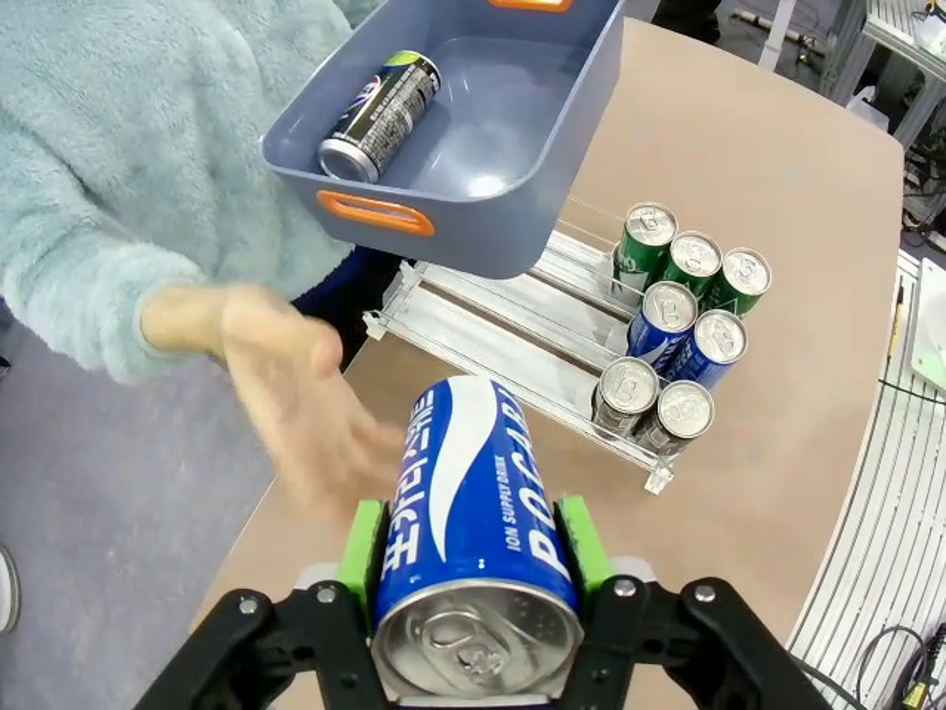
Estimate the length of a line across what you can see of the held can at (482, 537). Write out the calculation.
Real size ≈ 4.2 cm
Opposite edges: (387, 541), (557, 535)
Size in pixels = √((557 − 387)² + (541 − 535)²) = 170 px
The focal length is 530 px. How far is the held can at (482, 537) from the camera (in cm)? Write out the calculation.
Distance from the camera = focal length × real size / size in pixels = 530 × 4.2 / 170 = 13.1 cm
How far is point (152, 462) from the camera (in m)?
1.556
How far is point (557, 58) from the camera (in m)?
0.452
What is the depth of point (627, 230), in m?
0.491
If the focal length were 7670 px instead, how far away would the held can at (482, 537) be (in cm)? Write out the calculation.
Distance from the camera = focal length × real size / size in pixels = 7670 × 4.2 / 170 = 189.5 cm
